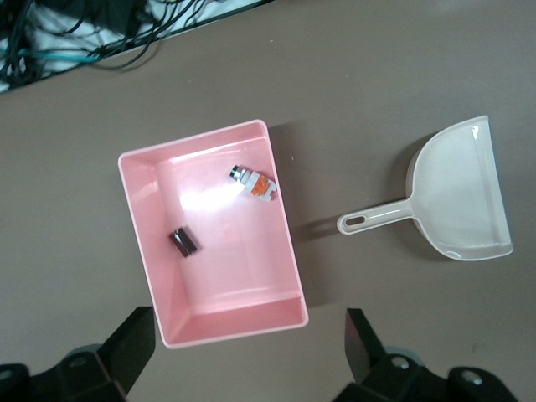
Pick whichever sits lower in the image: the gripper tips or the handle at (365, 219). the gripper tips
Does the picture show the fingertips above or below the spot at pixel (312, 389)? above
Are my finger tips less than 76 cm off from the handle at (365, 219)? yes
